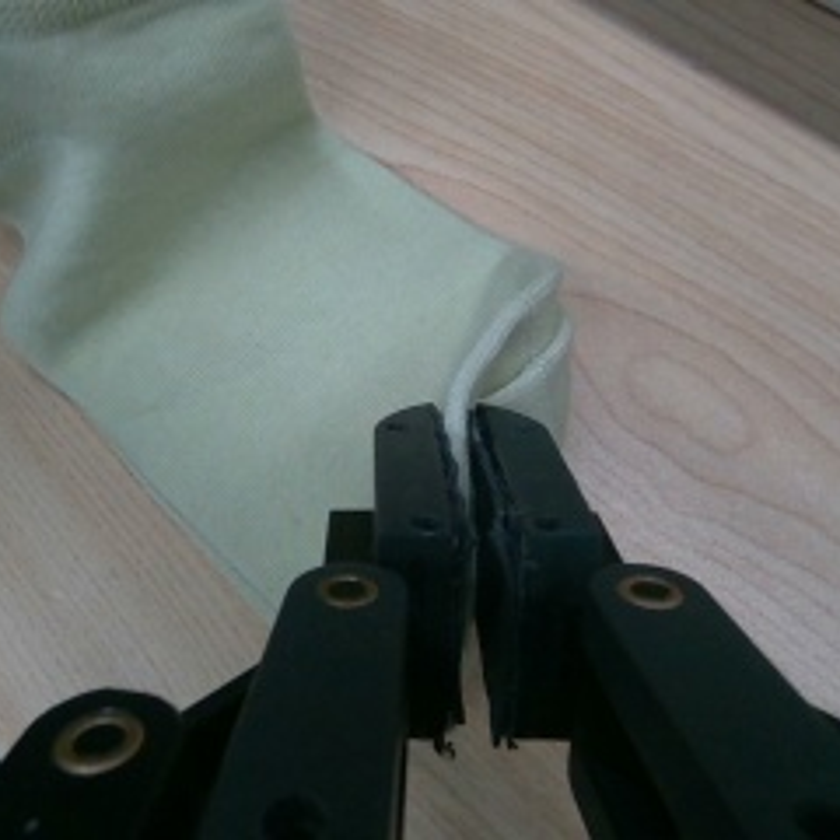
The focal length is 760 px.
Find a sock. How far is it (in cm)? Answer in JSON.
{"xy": [229, 264], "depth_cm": 15.0}
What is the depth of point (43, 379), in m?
0.159
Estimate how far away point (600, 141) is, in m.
0.154
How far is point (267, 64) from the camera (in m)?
0.147
